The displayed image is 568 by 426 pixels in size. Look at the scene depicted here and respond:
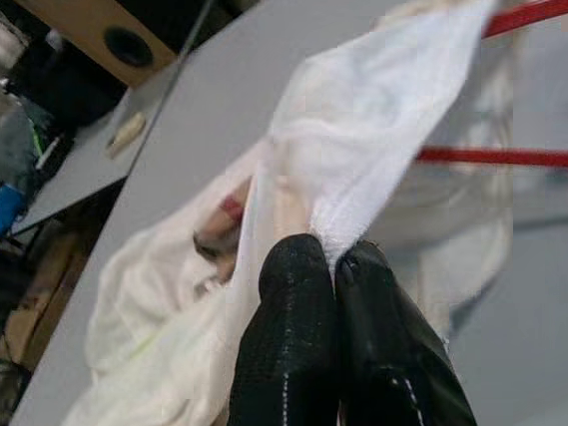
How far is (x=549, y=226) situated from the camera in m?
0.222

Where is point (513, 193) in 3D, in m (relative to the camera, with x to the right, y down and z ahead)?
(0.138, -0.012, 0.242)

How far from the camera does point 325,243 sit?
3.44 inches

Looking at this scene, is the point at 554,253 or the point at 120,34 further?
the point at 120,34

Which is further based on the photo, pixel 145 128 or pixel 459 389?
pixel 145 128

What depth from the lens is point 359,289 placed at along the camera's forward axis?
71 millimetres

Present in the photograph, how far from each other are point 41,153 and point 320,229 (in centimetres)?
147.6

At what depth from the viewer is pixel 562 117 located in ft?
0.821

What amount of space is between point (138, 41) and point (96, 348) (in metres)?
0.729

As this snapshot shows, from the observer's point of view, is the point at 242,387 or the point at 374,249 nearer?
the point at 242,387

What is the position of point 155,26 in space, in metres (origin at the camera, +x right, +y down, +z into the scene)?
(-0.282, -0.408, 0.904)

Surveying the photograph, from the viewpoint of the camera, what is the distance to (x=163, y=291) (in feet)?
1.397

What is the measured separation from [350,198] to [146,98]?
0.953m

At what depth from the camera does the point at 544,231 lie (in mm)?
223

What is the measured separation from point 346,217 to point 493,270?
0.572 feet

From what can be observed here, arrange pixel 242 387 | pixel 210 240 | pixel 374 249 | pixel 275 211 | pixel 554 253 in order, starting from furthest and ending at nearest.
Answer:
pixel 210 240 > pixel 554 253 > pixel 275 211 > pixel 374 249 > pixel 242 387

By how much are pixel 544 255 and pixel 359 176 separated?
0.549 feet

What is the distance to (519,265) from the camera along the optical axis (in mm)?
222

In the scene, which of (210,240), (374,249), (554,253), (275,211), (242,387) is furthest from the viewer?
(210,240)

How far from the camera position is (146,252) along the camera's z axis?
46.5cm

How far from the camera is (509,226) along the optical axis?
23.4cm

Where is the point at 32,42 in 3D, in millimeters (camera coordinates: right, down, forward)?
(-685, -465, 1130)

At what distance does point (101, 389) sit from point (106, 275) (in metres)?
0.135
